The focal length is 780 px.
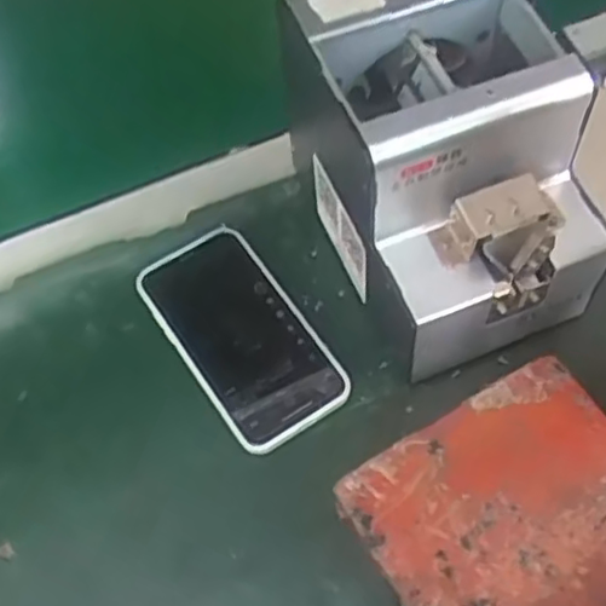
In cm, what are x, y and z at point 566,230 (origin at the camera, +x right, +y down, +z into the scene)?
(14.4, -4.0, 41.8)

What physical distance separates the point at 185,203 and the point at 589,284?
270 millimetres

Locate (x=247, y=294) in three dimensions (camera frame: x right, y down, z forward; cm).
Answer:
(-3.4, -0.5, 49.3)

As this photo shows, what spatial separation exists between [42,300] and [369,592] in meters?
0.27

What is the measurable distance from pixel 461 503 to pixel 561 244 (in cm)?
14.9

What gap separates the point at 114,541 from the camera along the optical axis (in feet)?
1.39

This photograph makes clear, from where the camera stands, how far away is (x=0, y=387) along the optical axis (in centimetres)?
48.4

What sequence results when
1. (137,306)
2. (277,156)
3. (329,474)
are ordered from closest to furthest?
(329,474), (137,306), (277,156)

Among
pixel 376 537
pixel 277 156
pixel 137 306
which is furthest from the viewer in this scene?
pixel 277 156

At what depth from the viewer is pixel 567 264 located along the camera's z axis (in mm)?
409

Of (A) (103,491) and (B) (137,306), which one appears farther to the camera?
(B) (137,306)

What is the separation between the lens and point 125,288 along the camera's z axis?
50.7 centimetres

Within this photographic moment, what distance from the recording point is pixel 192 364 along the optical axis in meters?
0.47

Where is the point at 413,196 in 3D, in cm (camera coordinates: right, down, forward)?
(5.7, -5.5, 40.3)

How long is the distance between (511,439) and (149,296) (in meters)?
0.24

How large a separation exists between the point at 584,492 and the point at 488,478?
5.0cm

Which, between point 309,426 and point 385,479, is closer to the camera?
point 385,479

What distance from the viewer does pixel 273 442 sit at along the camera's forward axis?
446 mm

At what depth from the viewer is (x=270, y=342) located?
1.562 feet

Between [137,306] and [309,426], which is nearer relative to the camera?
[309,426]

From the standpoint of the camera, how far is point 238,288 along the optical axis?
0.49 meters

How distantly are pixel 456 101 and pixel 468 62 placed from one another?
0.327ft

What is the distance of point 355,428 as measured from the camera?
454 mm
